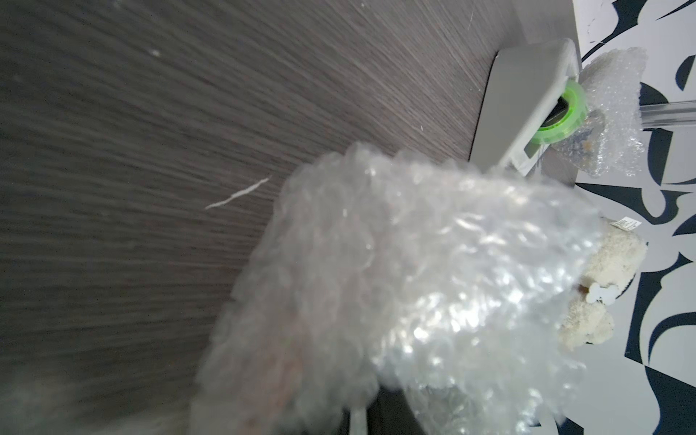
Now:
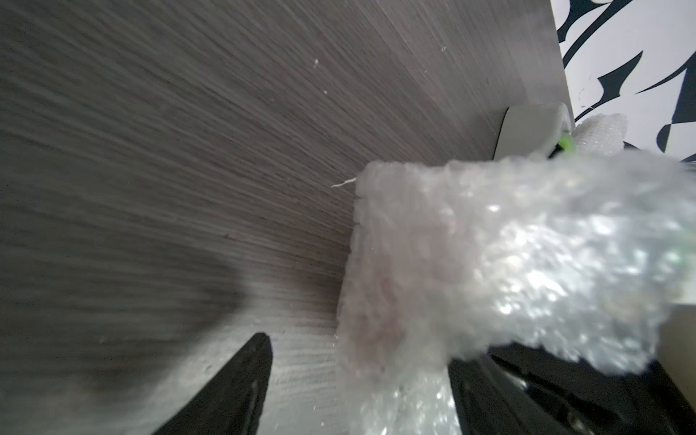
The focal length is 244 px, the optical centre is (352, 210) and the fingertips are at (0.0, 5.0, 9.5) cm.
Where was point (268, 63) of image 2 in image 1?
out of view
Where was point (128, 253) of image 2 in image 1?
out of view
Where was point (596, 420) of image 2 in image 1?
out of view
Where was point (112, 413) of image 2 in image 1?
out of view
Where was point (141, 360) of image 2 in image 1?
out of view
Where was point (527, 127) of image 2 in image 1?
[521, 76]
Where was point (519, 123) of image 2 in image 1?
[511, 72]
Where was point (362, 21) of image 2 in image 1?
out of view
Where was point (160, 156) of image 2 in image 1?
out of view
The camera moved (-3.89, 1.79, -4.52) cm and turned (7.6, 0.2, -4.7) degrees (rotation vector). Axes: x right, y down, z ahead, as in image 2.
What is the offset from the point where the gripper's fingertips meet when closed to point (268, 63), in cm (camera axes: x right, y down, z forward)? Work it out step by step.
Same point in image 1: out of view, so can't triangulate
Depth by eye ≈ 9.8 cm
Right of the camera ≈ -3.4 cm
Down from the camera ≈ -5.6 cm
Offset = (right, down, depth) − fingertips = (-3.4, -5.6, 9.8) − (0.0, 5.0, 9.5) = (-3.4, -10.6, 0.3) cm
Would the fingertips close on that exact spot? no
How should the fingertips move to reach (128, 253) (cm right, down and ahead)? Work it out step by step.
Same point in image 1: out of view, so can't triangulate
Depth by eye ≈ 7.8 cm
Right of the camera = (x − centre x) × depth ÷ focal length = (128 − 352) × 7.8 ÷ 244 = -7.2 cm
Down from the camera = (y − centre y) × depth ÷ focal length = (253 − 210) × 7.8 ÷ 244 = 1.4 cm
Offset = (right, down, depth) − fingertips = (-7.2, 1.4, 7.8) − (0.0, 5.0, 9.5) = (-7.2, -3.6, -1.7) cm
Would the fingertips close on that exact spot? no
